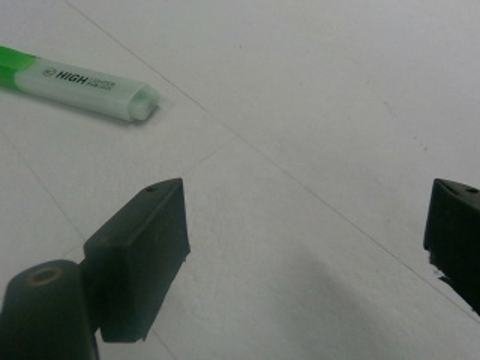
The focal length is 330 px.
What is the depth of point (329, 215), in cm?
16.0
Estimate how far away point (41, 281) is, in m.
0.06
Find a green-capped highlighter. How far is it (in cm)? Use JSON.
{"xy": [113, 95], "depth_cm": 17.9}
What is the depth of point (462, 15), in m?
0.28
